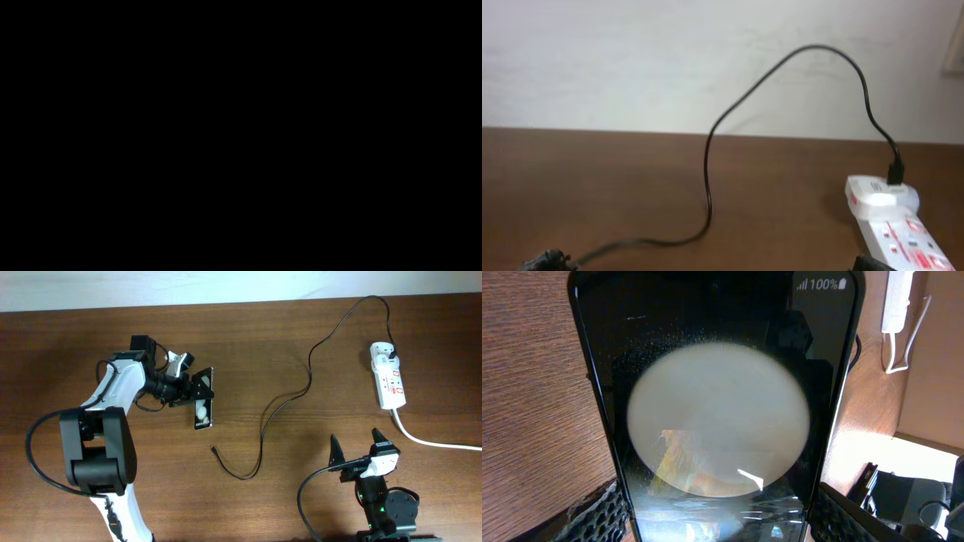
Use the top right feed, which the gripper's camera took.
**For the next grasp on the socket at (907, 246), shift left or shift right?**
right

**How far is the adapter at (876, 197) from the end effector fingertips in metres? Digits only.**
0.303

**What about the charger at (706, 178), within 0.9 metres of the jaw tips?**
yes

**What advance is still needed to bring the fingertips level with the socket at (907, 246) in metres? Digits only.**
0.161

